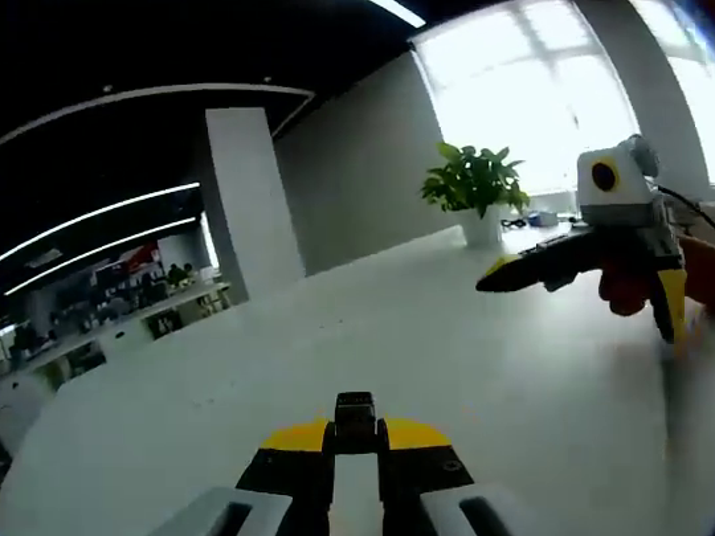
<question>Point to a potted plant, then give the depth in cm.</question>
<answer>(478, 189), 78 cm</answer>
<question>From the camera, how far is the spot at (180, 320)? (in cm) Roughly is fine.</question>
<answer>Roughly 354 cm.</answer>
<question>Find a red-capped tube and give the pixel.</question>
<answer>No red-capped tube in view, so I can't say.</answer>
